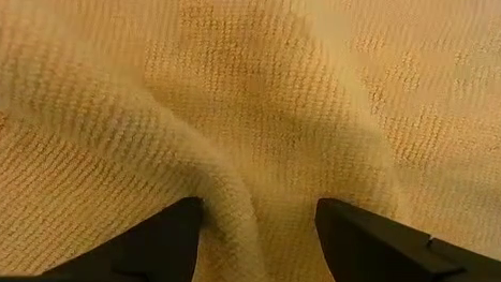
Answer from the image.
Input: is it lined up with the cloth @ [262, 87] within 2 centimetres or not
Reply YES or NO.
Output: NO.
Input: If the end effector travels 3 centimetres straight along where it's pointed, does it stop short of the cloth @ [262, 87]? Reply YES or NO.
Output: NO.
